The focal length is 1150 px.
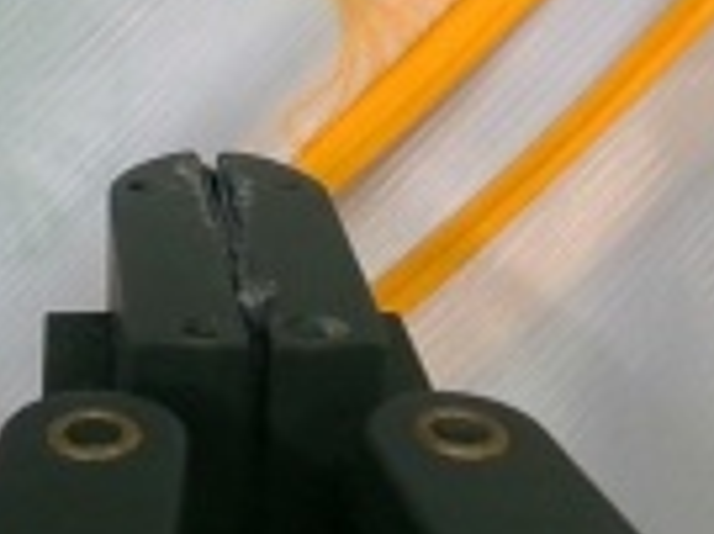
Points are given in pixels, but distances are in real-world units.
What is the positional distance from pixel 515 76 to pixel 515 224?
0.061 feet

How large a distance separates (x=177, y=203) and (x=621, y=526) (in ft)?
0.139

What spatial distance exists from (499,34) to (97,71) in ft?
0.157

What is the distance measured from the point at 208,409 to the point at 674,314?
0.220 ft

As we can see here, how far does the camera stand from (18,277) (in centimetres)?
12.7

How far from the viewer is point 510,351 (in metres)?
0.127

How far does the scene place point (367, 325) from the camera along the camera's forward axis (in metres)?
0.078

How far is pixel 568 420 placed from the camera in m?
0.125

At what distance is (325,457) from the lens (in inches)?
3.06

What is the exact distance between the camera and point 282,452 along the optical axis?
3.04 inches

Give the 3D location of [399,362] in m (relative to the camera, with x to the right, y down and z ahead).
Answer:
(0.003, 0.007, 0.085)

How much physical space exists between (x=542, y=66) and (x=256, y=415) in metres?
0.074

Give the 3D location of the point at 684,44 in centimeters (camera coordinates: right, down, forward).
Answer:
(3.7, -2.6, 14.0)

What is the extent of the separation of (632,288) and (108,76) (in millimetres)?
64

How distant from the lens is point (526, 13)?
0.463ft

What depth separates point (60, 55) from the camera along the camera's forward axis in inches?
5.39

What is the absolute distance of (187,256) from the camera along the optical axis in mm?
85

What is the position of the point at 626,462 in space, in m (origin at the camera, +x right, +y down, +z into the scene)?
(0.026, 0.020, 0.123)
